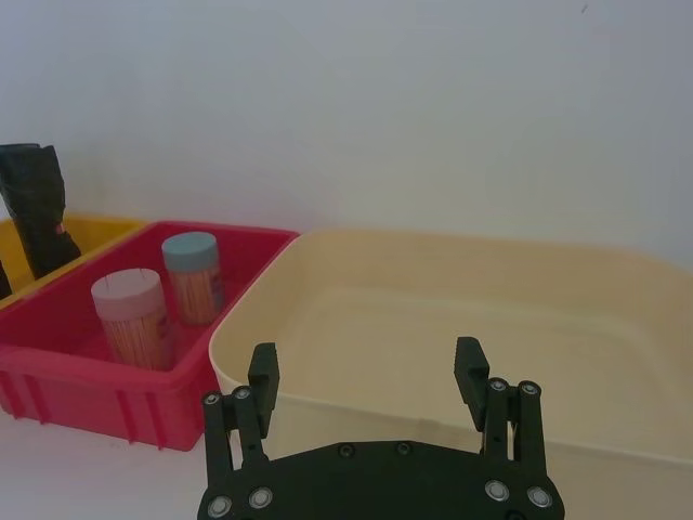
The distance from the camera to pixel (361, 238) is eighteen inches.
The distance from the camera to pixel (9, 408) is thirteen inches.
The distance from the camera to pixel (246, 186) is nineteen inches.
